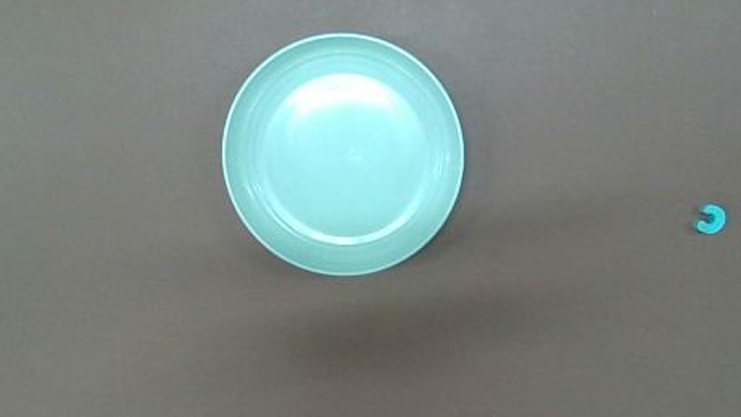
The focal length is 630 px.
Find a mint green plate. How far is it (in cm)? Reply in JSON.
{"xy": [343, 142], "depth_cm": 52.3}
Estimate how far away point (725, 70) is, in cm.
50.8
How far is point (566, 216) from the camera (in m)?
0.54
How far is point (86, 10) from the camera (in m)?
0.52
